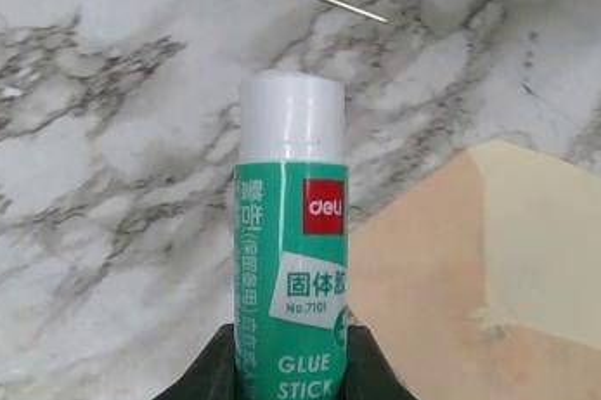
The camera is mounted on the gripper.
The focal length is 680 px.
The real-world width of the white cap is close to 1.7 cm.
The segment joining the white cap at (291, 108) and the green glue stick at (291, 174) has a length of 1.1 cm.
